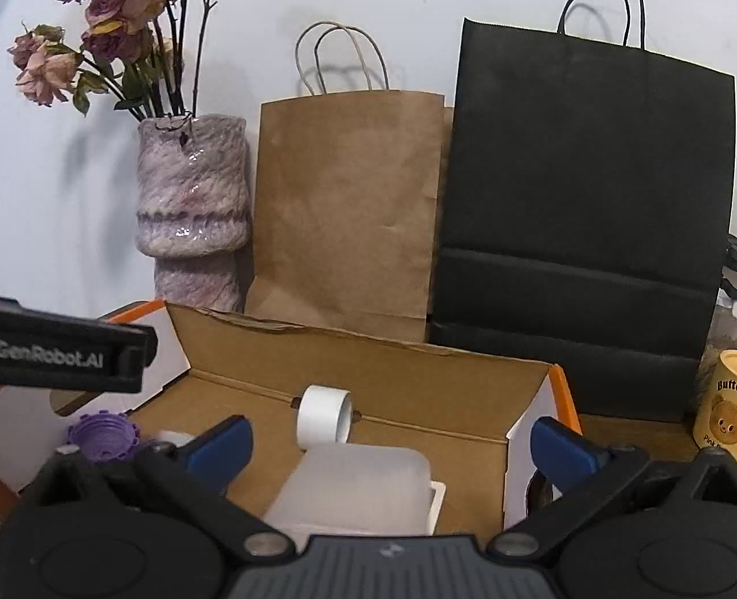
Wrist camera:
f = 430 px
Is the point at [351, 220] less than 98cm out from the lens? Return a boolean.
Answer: True
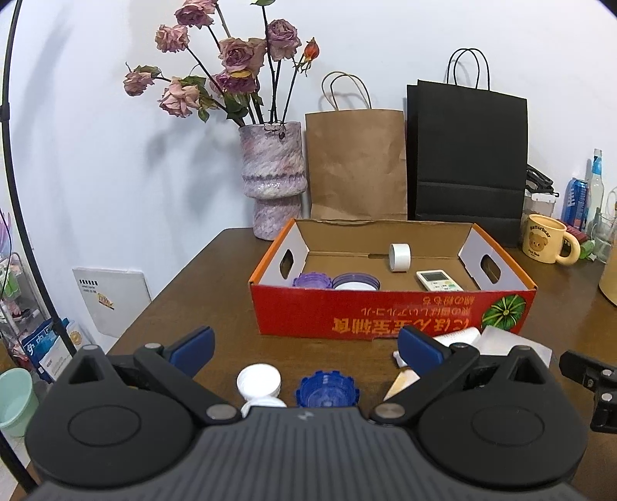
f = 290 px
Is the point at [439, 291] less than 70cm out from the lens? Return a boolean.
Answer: True
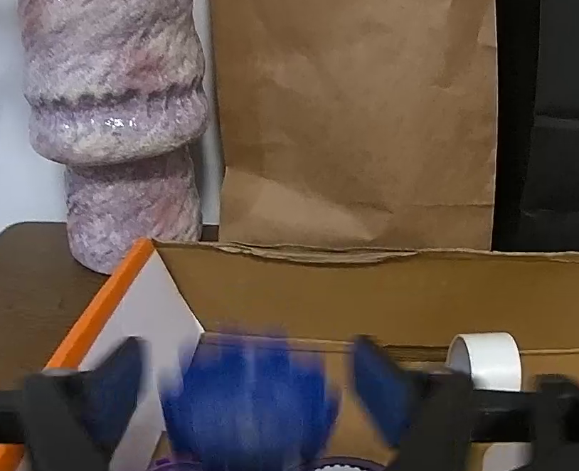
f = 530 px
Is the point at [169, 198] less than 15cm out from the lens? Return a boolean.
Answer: False
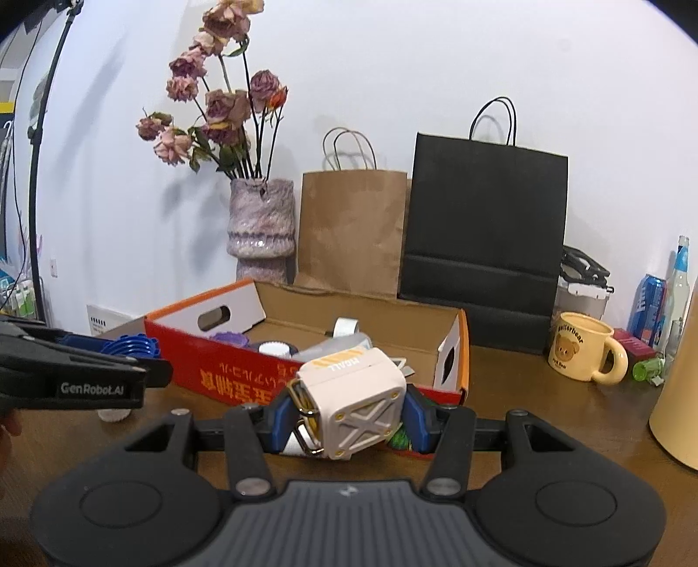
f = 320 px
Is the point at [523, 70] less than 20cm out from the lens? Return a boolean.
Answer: False
